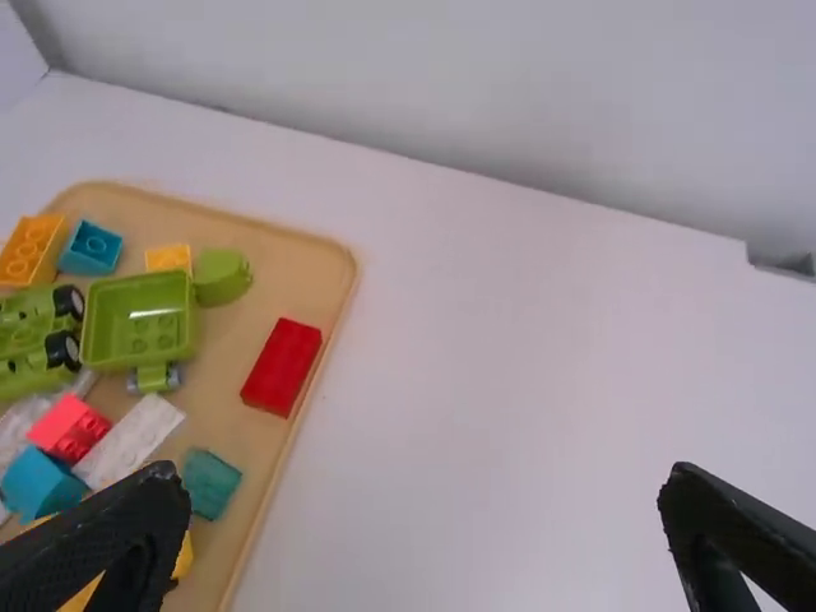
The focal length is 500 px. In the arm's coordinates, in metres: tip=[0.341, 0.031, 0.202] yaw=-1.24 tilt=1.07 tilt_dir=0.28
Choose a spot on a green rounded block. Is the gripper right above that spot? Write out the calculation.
Green rounded block: pixel (223, 274)
Spot straight below the gripper: (389, 603)
Error right in the picture ≈ -0.127 m
Error up in the picture ≈ 0.203 m
Picture right, in the arm's axes = (cos(yaw), sin(yaw)) = (cos(-1.24), sin(-1.24)) = (0.325, -0.946)
Picture up, in the arm's axes = (-sin(yaw), cos(yaw)) = (0.946, 0.325)
Move = error right * picture right + error up * picture up = -0.127 * (0.325, -0.946) + 0.203 * (0.946, 0.325) = (0.151, 0.186) m
Goal = tip + move = (0.341, 0.031) + (0.151, 0.186) = (0.492, 0.217) m
Length of the move = sqrt(0.151^2 + 0.186^2) = 0.240 m
Lined up (within 0.02 m)? 0.240 >= 0.02, so no
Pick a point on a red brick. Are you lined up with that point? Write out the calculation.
Red brick: pixel (282, 367)
Spot straight below the gripper: (389, 603)
Error right in the picture ≈ -0.077 m
Error up in the picture ≈ 0.138 m
Picture right, in the arm's axes = (cos(yaw), sin(yaw)) = (cos(-1.24), sin(-1.24)) = (0.325, -0.946)
Picture up, in the arm's axes = (-sin(yaw), cos(yaw)) = (0.946, 0.325)
Move = error right * picture right + error up * picture up = -0.077 * (0.325, -0.946) + 0.138 * (0.946, 0.325) = (0.106, 0.118) m
Goal = tip + move = (0.341, 0.031) + (0.106, 0.118) = (0.447, 0.149) m
Length of the move = sqrt(0.106^2 + 0.118^2) = 0.159 m
Lined up (within 0.02 m)? 0.159 >= 0.02, so no
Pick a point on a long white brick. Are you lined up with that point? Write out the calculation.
Long white brick: pixel (130, 443)
Spot straight below the gripper: (389, 603)
Error right in the picture ≈ -0.167 m
Error up in the picture ≈ 0.087 m
Picture right, in the arm's axes = (cos(yaw), sin(yaw)) = (cos(-1.24), sin(-1.24)) = (0.325, -0.946)
Picture up, in the arm's axes = (-sin(yaw), cos(yaw)) = (0.946, 0.325)
Move = error right * picture right + error up * picture up = -0.167 * (0.325, -0.946) + 0.087 * (0.946, 0.325) = (0.028, 0.186) m
Goal = tip + move = (0.341, 0.031) + (0.028, 0.186) = (0.369, 0.217) m
Length of the move = sqrt(0.028^2 + 0.186^2) = 0.188 m
Lined up (within 0.02 m)? 0.188 >= 0.02, so no
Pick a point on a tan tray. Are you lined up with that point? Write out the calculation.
Tan tray: pixel (274, 274)
Spot straight below the gripper: (389, 603)
Error right in the picture ≈ -0.099 m
Error up in the picture ≈ 0.229 m
Picture right, in the arm's axes = (cos(yaw), sin(yaw)) = (cos(-1.24), sin(-1.24)) = (0.325, -0.946)
Picture up, in the arm's axes = (-sin(yaw), cos(yaw)) = (0.946, 0.325)
Move = error right * picture right + error up * picture up = -0.099 * (0.325, -0.946) + 0.229 * (0.946, 0.325) = (0.184, 0.168) m
Goal = tip + move = (0.341, 0.031) + (0.184, 0.168) = (0.525, 0.199) m
Length of the move = sqrt(0.184^2 + 0.168^2) = 0.249 m
Lined up (within 0.02 m)? 0.249 >= 0.02, so no
